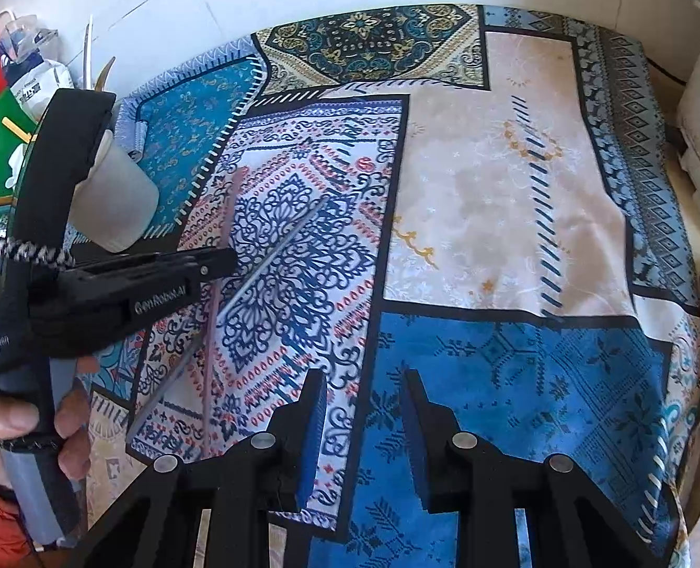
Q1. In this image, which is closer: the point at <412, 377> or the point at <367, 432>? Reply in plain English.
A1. The point at <412, 377> is closer to the camera.

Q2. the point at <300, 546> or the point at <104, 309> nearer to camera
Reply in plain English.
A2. The point at <104, 309>.

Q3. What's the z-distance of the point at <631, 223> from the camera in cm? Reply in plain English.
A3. About 15.4 centimeters from the camera.

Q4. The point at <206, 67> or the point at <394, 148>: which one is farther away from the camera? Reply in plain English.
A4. My answer is the point at <206, 67>.

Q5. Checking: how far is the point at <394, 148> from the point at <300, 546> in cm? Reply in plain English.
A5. Close to 27.3 centimeters.

